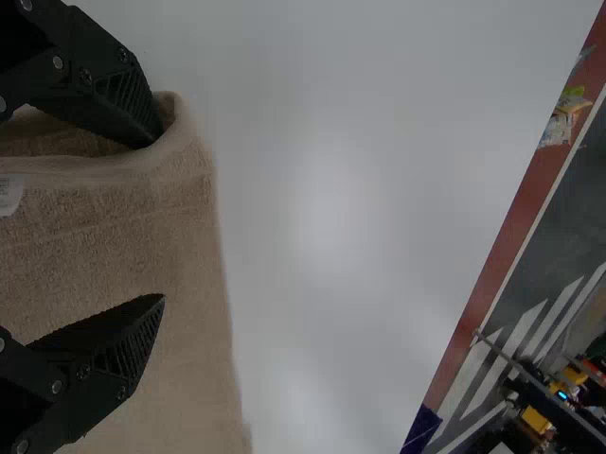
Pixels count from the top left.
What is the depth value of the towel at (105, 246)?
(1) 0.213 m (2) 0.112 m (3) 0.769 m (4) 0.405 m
(1) 0.213 m
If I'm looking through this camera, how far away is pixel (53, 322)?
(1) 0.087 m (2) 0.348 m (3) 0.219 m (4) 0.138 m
(3) 0.219 m
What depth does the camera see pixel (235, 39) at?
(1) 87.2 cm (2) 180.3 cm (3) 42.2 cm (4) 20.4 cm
(4) 20.4 cm
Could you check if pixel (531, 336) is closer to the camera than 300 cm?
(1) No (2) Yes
(1) No
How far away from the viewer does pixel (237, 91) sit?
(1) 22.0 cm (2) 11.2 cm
(1) 22.0 cm
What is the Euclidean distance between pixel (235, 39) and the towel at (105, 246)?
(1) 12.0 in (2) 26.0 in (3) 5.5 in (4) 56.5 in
(3) 5.5 in
